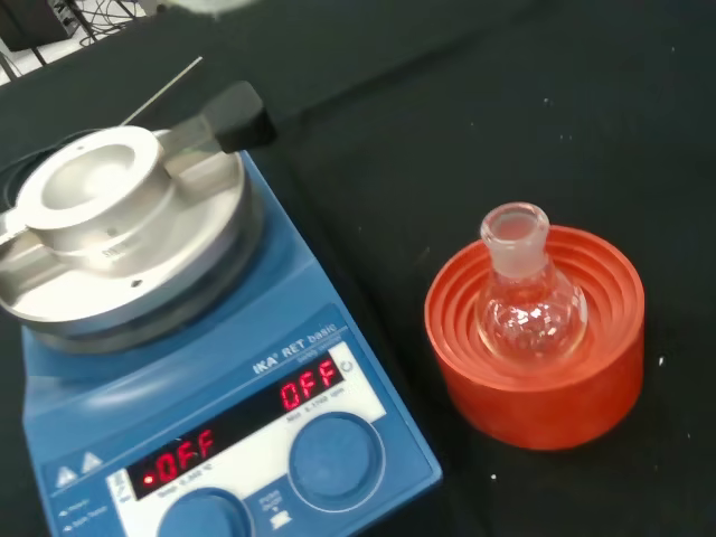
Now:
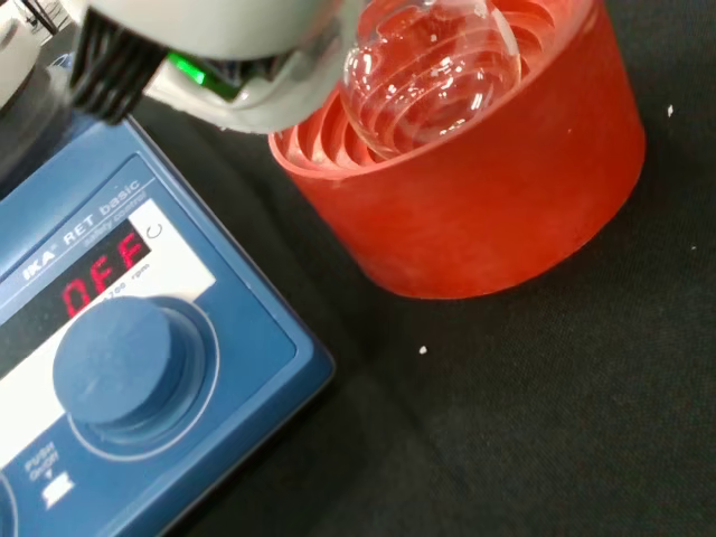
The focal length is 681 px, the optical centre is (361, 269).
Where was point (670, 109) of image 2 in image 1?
[661, 359]
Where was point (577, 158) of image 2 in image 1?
[608, 400]
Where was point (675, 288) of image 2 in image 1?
[642, 485]
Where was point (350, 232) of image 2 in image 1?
[466, 398]
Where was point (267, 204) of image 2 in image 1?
[382, 318]
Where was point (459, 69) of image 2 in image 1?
[551, 322]
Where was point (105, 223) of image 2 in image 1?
[312, 349]
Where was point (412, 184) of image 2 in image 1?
[519, 400]
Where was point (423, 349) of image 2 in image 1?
[494, 476]
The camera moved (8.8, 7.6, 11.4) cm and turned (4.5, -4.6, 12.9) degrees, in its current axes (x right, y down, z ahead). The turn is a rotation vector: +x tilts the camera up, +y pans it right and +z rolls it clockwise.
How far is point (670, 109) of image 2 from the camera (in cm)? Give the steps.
In image 1: (661, 359)
Lens distortion: small
Without the rotation = (661, 359) rotated by (-4.5, 4.6, -12.9) degrees = (751, 339)
Shift in y = 339 - 109 = 230 px
Pixels from centre = 339 - 269 = 70 px
Depth = (focal length * move down - pixels from centre * move ahead) / shift = (681 * 7.6 - 70 * 11.4) / 230 = (5175.6 - 798) / 230 = 4377.6 / 230 = 19.0 cm
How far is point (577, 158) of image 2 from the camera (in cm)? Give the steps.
In image 1: (608, 400)
Lens distortion: small
Without the rotation = (608, 400) rotated by (-4.5, 4.6, -12.9) degrees = (707, 393)
Shift in y = 393 - 158 = 235 px
Pixels from centre = 393 - 269 = 124 px
Depth = (focal length * move down - pixels from centre * move ahead) / shift = (681 * 7.6 - 124 * 11.4) / 235 = (5175.6 - 1413.6) / 235 = 3762 / 235 = 16.0 cm
